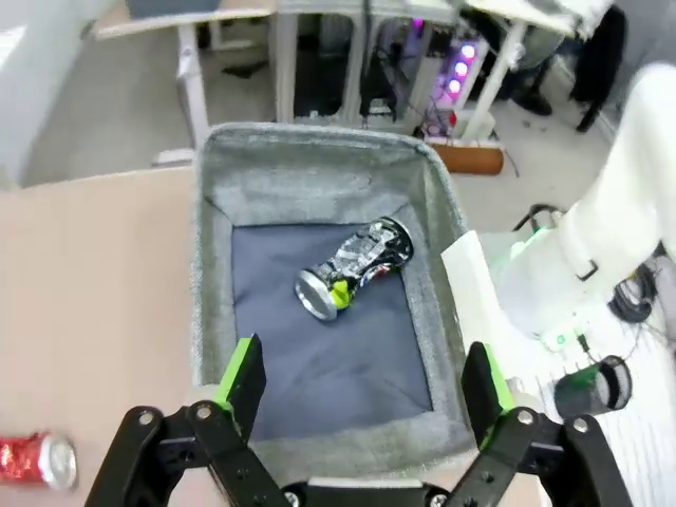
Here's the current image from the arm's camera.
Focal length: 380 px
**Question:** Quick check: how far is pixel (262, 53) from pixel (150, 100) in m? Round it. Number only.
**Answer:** 0.7

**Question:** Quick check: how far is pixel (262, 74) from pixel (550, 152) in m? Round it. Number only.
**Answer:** 1.7

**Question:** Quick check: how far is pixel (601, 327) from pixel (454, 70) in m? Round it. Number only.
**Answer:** 1.6

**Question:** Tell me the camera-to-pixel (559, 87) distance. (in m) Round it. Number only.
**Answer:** 2.4

